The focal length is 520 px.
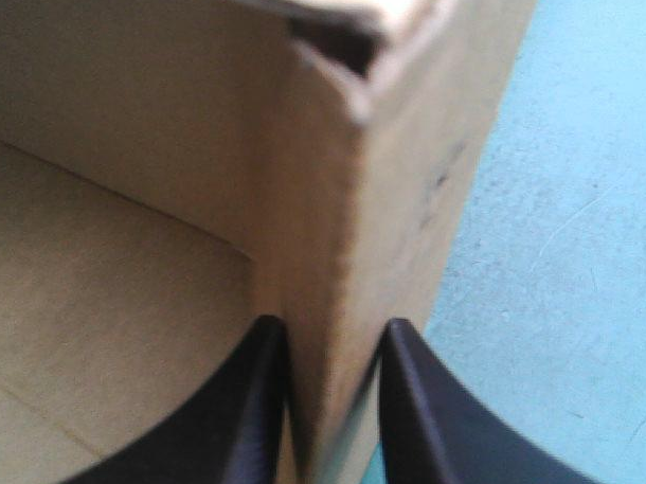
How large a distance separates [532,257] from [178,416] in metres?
0.220

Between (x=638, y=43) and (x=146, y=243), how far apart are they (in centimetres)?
32.5

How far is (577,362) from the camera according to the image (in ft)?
0.762

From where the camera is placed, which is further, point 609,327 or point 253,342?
point 609,327

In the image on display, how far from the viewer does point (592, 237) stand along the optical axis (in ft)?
0.864

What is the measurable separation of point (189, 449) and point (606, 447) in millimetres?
203

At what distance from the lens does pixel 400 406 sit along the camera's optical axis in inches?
3.70

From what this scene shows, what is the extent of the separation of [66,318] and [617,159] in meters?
0.289

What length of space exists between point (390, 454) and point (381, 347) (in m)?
0.020

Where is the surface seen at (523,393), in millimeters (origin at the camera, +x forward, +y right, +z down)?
(227, 85, 64)

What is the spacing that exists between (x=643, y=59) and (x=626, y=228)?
13.3 cm

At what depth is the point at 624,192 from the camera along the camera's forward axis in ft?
0.907

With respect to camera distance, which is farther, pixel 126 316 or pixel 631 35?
pixel 631 35

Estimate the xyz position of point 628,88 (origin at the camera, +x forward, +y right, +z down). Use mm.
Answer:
(315, 185, -93)

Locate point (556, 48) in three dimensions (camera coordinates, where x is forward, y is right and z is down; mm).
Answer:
(335, 151, -126)

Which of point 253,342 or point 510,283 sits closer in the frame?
point 253,342

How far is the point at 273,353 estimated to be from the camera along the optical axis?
0.100 meters

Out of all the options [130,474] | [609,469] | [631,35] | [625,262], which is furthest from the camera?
[631,35]

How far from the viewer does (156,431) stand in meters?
0.075

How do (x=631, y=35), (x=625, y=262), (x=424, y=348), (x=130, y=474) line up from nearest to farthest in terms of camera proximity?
1. (x=130, y=474)
2. (x=424, y=348)
3. (x=625, y=262)
4. (x=631, y=35)

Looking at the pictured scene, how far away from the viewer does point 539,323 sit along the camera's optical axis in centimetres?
24.2

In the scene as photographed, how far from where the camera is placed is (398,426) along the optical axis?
96 millimetres

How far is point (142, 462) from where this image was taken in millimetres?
67
